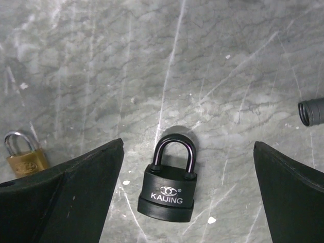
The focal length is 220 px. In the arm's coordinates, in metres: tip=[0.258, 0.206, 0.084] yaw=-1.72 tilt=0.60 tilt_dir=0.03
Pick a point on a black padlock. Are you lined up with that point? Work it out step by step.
Black padlock: pixel (170, 185)
Going straight down, the gripper lands at: (198, 116)
Error right in the picture: about -0.024 m
Error up in the picture: about -0.063 m
Picture right, in the arm's axes = (cos(yaw), sin(yaw)) = (cos(-1.72), sin(-1.72)) = (-0.149, -0.989)
Picture up, in the arm's axes = (-sin(yaw), cos(yaw)) = (0.989, -0.149)
Move = error right * picture right + error up * picture up = -0.024 * (-0.149, -0.989) + (-0.063) * (0.989, -0.149) = (-0.059, 0.033) m
Goal = tip + move = (0.258, 0.206) + (-0.059, 0.033) = (0.199, 0.239) m
Distance to move = sqrt((-0.059)^2 + 0.033^2) = 0.068 m
Lined up (within 0.02 m)? 0.068 >= 0.02, so no
